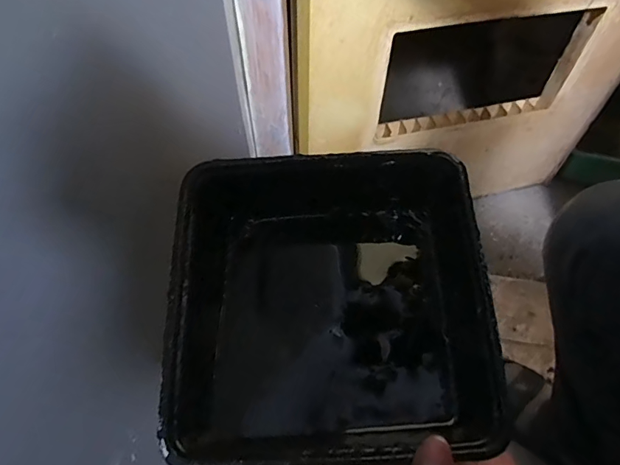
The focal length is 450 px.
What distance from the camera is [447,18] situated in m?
0.591

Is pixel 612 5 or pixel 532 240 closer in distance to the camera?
pixel 612 5

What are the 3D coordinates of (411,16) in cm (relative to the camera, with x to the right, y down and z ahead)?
(13.5, -28.3, 57.8)

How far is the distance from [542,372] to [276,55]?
679 mm

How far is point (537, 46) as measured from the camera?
110.3 cm

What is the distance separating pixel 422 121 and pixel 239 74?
356 mm

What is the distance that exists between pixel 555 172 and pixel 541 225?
141mm

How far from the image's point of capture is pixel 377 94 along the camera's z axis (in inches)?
26.75

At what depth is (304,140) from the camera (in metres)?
0.703

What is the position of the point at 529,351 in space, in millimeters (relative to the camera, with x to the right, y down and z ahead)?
(414, 223, 803)

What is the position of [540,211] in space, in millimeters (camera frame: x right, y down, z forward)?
(553, -51, 1025)

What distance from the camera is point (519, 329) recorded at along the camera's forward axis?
841 millimetres

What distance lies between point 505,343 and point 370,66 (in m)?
0.570

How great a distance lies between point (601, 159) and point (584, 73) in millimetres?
278

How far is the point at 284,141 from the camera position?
2.179 feet

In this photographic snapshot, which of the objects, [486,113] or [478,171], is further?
[478,171]

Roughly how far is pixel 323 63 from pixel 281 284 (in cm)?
37.2

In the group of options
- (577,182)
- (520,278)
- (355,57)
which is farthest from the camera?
(577,182)

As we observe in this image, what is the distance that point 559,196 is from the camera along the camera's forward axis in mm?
1077

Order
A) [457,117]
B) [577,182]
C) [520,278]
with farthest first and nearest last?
[577,182], [520,278], [457,117]

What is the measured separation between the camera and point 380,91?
2.213 feet

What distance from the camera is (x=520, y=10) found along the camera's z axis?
61.0 cm

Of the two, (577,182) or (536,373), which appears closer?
(536,373)
